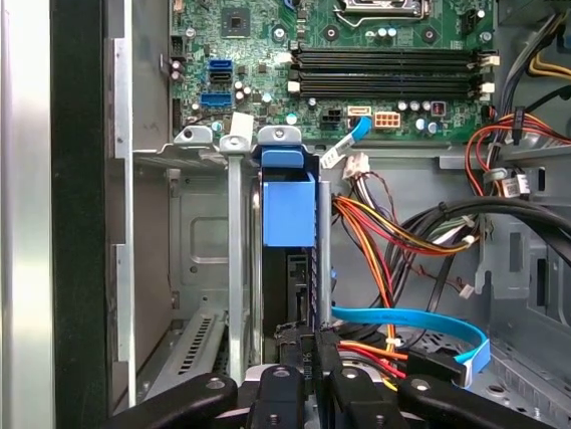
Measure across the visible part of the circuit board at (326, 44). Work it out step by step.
Actual span ≈ 24.5 cm
Edge pixels: (172, 44), (490, 44)
Span in pixels = 490 - 172 = 318 px
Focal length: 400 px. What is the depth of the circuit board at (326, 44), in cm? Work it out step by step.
Depth = focal length × actual span / span in pixels = 400 × 24.5 / 318 = 30.8 cm
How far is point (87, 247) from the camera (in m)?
0.144
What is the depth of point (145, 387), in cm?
20.0
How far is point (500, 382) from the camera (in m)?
0.236
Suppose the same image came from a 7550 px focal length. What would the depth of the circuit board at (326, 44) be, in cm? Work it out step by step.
Depth = focal length × actual span / span in pixels = 7550 × 24.5 / 318 = 581.7 cm
